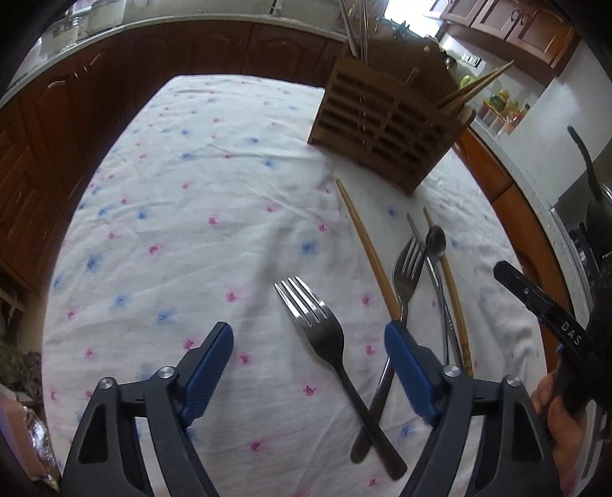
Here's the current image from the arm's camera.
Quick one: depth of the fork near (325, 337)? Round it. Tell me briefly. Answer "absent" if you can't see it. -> About 18 centimeters.
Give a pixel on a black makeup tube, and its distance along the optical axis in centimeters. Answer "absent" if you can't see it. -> absent
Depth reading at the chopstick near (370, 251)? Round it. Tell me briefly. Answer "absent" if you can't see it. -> 24 centimeters or so.
